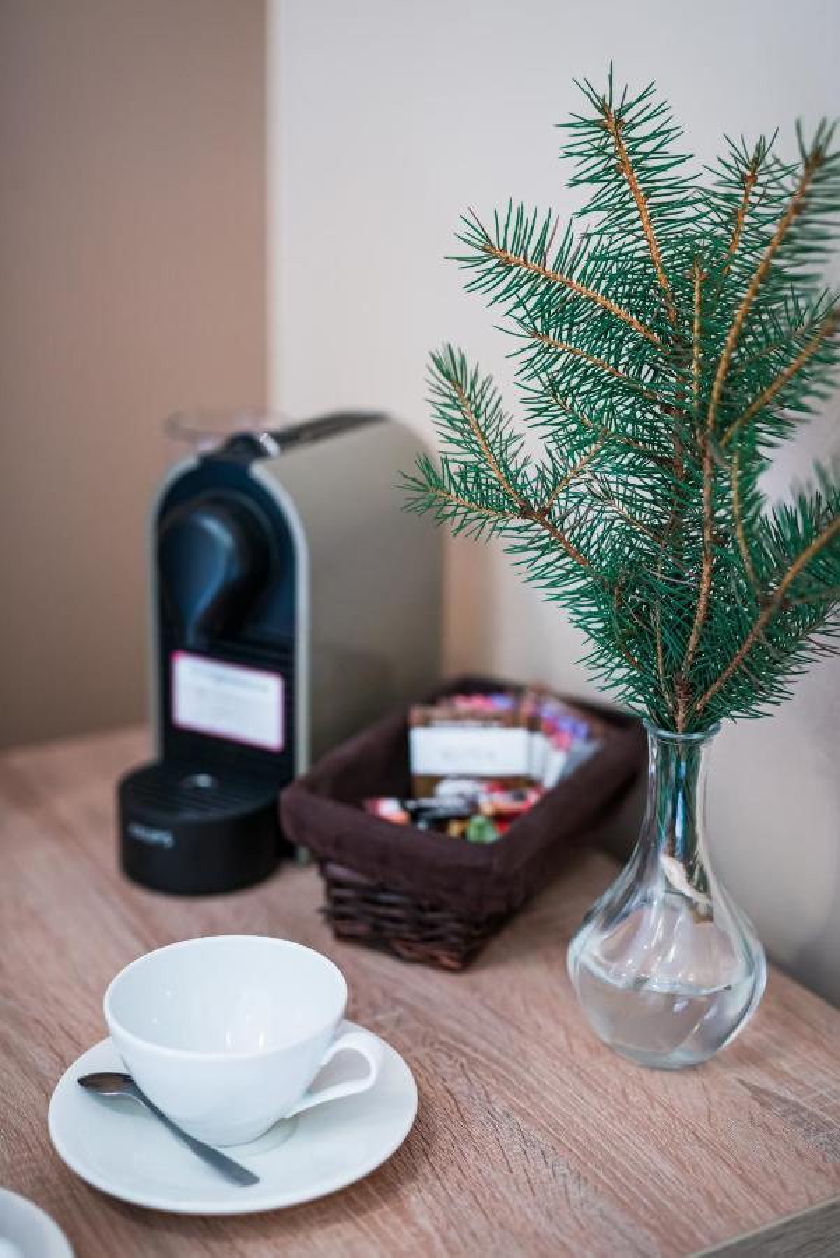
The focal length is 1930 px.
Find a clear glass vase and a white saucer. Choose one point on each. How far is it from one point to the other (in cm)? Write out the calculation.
Clear glass vase: at (670, 930), depth ≈ 92.3 cm
White saucer: at (276, 1156), depth ≈ 84.0 cm
Difference across the image ≈ 20.1 cm
Depth difference = 92.3 − 84.0 = 8.3 cm
Distance = √(difference across the image² + depth difference²) = √(20.1² + 8.3²) = 21.7 cm
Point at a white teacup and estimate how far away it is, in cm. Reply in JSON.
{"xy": [234, 1033], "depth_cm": 87.1}
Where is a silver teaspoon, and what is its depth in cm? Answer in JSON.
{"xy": [197, 1146], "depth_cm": 83.7}
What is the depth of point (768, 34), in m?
0.964
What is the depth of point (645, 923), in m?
0.928
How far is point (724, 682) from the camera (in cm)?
86.9
